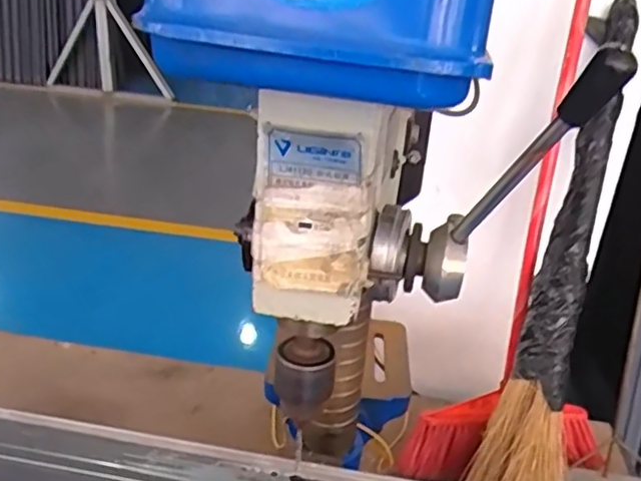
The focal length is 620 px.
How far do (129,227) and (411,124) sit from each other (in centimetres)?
200.2

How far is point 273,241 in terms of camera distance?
1.418 ft

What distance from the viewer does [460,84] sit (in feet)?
1.094

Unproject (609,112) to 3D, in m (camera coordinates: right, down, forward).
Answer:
(0.442, -0.195, 0.951)

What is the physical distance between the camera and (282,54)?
310 millimetres

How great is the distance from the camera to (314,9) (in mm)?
311

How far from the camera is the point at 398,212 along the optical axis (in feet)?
1.574

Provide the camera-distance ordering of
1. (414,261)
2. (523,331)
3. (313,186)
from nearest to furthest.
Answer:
(313,186) → (414,261) → (523,331)

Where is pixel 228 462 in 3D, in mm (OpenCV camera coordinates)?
(-91, 221, 613)

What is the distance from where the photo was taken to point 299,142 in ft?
1.346

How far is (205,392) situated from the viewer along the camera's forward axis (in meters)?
1.235

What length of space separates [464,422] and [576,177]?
17.33 inches

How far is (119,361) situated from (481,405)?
737 mm

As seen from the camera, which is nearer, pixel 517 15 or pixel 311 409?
pixel 311 409

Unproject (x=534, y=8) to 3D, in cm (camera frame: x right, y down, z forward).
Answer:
(35.9, -38.8, 105.0)

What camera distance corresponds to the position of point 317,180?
16.46 inches

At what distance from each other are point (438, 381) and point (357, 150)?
1.009m

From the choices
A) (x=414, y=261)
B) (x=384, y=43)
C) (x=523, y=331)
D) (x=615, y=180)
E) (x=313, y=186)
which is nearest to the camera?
(x=384, y=43)

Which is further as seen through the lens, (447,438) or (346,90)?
(447,438)

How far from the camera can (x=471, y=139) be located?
46.16 inches

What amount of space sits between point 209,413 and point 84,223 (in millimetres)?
1491

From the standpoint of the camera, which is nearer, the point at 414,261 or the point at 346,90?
the point at 346,90

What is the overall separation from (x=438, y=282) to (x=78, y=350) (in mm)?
1034
